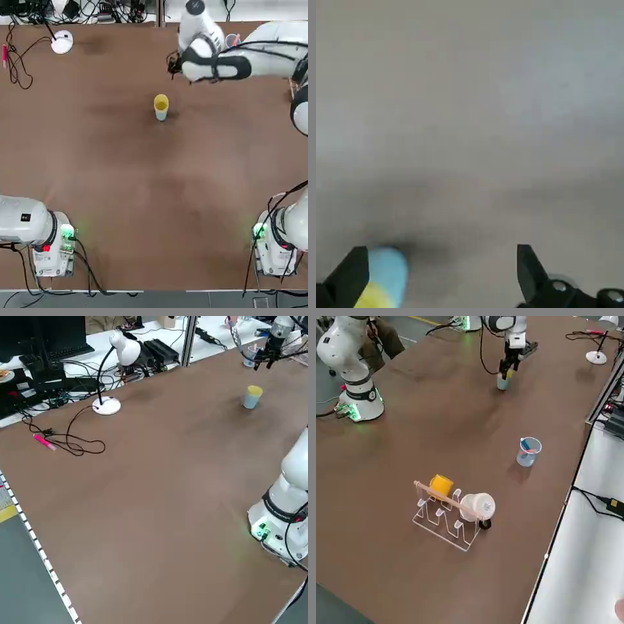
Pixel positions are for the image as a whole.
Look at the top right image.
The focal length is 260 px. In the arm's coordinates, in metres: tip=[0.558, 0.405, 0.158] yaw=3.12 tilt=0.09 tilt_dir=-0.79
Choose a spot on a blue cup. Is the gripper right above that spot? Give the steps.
Blue cup: pixel (387, 265)
Where the gripper would land: (459, 196)
Offset right in the image ≈ -0.081 m
Offset up in the image ≈ -0.073 m
Image right, in the arm's axes = (cos(yaw), sin(yaw)) = (cos(3.12), sin(3.12)) = (-1.000, 0.022)
Image up, in the arm's axes = (-sin(yaw), cos(yaw)) = (-0.022, -1.000)
Move = offset right × image right + offset up × image up = -0.081 × (-1.000, 0.022) + (-0.073) × (-0.022, -1.000) = (0.083, 0.071) m
Target = tip + move = (0.558, 0.405) + (0.083, 0.071) = (0.641, 0.476) m
Distance to move = √(0.083² + 0.071²) = 0.109 m
Lined up (within 0.02 m)? 0.109 ≥ 0.02, so no
